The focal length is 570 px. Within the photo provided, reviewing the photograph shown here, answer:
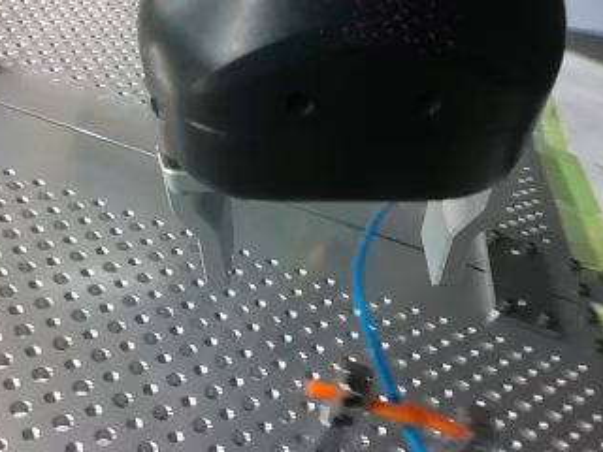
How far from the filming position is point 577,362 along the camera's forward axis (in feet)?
1.287

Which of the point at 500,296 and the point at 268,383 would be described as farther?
the point at 500,296

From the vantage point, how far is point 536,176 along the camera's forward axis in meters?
0.591

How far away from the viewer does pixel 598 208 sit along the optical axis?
576 mm

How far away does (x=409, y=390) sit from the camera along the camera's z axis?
1.082 feet

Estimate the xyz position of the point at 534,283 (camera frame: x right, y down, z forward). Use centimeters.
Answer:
(17.8, 4.4, 44.3)

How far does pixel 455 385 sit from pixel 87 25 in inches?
18.34

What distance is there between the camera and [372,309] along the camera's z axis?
37.2cm

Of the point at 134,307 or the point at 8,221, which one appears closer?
the point at 134,307

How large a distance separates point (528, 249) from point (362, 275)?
0.162 meters

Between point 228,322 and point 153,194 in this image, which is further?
point 153,194

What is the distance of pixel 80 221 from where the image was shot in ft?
1.176

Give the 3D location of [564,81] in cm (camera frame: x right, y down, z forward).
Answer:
(38.3, -21.0, 85.4)

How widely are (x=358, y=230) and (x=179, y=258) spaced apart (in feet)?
0.472

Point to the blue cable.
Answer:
(360,306)

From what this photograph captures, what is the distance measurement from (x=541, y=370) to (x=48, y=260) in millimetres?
315

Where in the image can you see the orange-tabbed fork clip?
[383, 413]

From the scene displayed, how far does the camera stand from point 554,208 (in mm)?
551

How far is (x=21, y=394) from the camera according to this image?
0.262 metres
